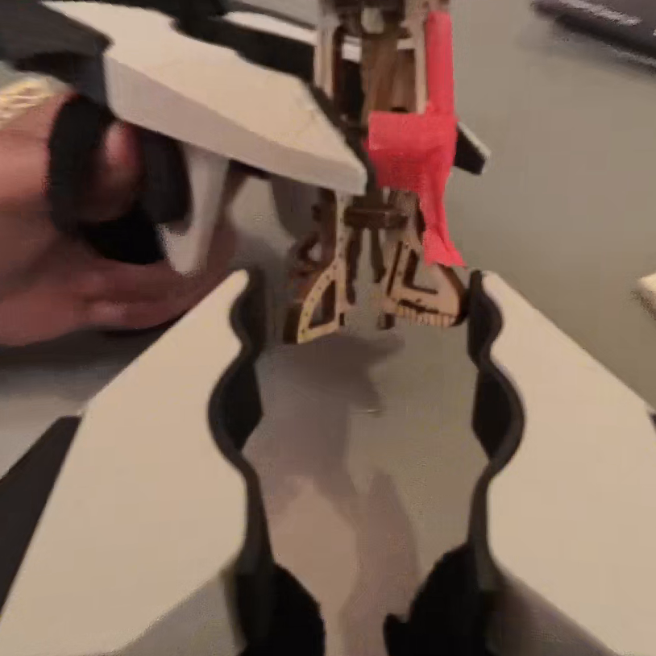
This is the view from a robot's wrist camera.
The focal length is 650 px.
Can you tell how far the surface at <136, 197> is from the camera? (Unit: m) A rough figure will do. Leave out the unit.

0.18

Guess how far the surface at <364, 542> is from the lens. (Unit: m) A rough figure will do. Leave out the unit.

0.21

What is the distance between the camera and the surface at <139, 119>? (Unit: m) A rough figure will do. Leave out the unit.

0.15

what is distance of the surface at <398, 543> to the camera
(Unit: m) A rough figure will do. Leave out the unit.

0.20

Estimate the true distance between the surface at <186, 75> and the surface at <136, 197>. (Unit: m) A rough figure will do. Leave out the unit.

0.05

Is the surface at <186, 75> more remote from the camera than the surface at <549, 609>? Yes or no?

yes

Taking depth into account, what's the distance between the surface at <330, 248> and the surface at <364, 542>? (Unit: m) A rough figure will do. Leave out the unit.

0.11

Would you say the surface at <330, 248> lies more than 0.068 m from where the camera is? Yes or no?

yes

